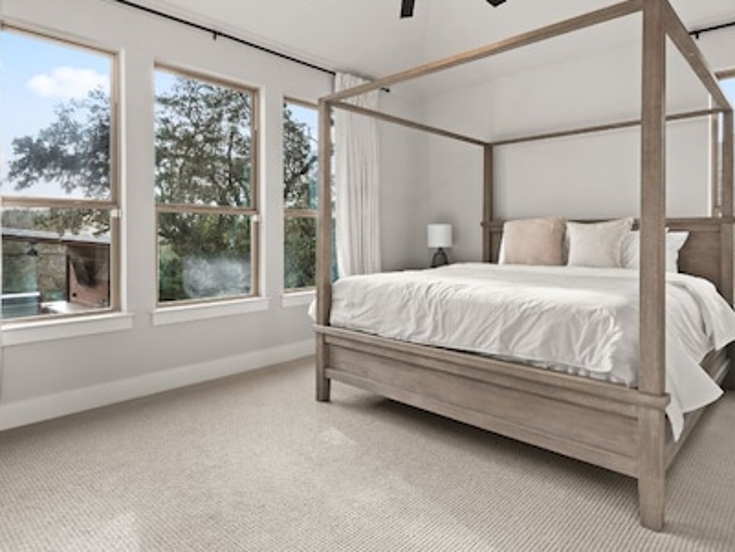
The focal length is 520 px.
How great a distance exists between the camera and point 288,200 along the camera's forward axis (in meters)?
4.57

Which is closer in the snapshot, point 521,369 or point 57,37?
point 521,369

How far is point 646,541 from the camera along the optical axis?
1.86m

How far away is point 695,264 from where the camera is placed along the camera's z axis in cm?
363

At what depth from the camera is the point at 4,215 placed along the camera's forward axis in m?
3.12

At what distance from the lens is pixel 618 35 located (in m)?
3.96

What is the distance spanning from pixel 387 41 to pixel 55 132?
282 cm

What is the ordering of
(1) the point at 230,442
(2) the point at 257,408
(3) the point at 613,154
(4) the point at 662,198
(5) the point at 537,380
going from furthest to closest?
(3) the point at 613,154 → (2) the point at 257,408 → (1) the point at 230,442 → (5) the point at 537,380 → (4) the point at 662,198

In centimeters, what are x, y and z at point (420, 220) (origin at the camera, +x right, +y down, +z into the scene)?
(60, -62, 567)

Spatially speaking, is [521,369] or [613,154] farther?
[613,154]

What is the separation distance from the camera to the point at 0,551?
1.95m

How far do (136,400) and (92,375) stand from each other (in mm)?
319

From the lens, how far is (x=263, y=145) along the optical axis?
422 cm

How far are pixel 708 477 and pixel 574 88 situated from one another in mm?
3333

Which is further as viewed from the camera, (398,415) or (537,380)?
(398,415)

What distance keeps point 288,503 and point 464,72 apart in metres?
4.23

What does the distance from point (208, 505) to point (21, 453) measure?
1214 mm

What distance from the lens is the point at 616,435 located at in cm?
202

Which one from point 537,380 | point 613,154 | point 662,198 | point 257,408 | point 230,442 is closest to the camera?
point 662,198

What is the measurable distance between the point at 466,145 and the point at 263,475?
12.7 ft

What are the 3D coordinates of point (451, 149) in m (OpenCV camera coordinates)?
(0.91, -1.35, 5.38)

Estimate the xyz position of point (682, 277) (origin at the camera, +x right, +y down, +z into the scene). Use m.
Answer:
(1.92, 0.01, 3.04)

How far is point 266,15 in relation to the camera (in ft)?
12.7
